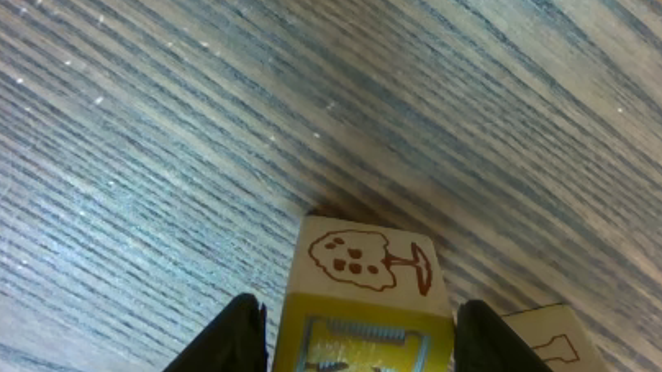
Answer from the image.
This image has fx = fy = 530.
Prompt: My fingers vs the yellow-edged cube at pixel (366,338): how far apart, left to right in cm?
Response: left by 0.1

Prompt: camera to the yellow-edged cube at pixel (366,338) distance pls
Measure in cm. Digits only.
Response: 9.1

